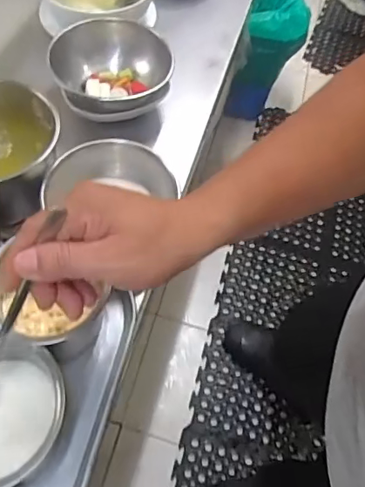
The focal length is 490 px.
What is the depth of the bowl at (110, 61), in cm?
69.2
